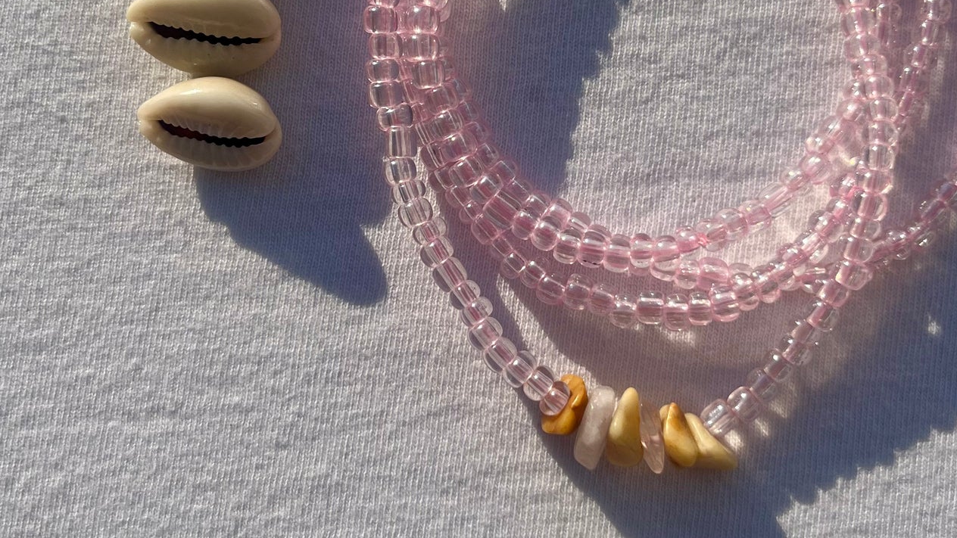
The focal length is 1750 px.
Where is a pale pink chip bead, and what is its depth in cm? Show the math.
Position in the image: (594, 428)
Edge pixels: (584, 468), (605, 387)
Span in the image = sqrt((605 - 584)^2 + (468 - 387)^2) = 84 px
True span ≈ 1.0 cm
Distance from the camera = focal length * true span / span in the image = 1750 * 1.0 / 84 = 20.8 cm
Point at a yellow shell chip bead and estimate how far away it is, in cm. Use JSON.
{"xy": [626, 431], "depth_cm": 21.6}
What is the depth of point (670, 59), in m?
0.230
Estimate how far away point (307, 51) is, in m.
0.230
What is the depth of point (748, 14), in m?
0.230
